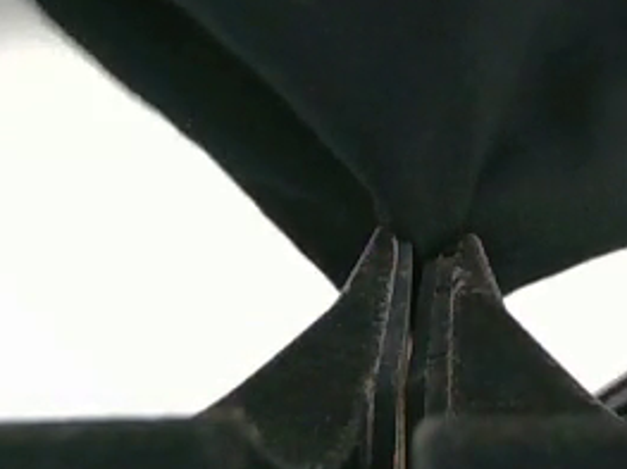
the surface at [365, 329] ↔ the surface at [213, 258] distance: 218 mm
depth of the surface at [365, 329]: 100 mm
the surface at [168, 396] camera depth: 322 mm
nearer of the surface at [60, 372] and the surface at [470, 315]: the surface at [470, 315]
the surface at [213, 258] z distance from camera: 315 mm
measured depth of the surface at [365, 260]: 124 mm
